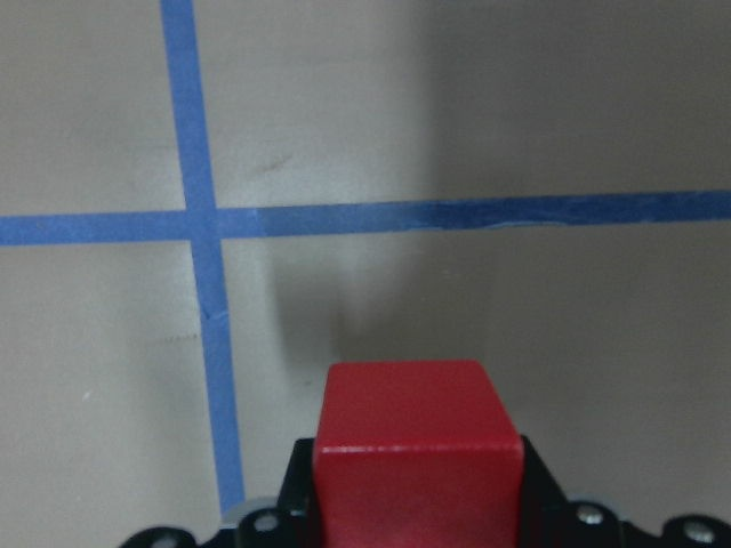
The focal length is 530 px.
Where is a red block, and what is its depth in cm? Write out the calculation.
Location: (419, 445)
Edge pixels: (314, 454), (522, 454)
Apparent size = 522 − 314 = 208 px
Actual size ≈ 4.9 cm
Depth = focal length × actual size ÷ apparent size = 530 × 4.9 ÷ 208 = 12.5 cm
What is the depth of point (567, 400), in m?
0.204
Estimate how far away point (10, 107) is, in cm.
18.2
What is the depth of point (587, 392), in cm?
20.3
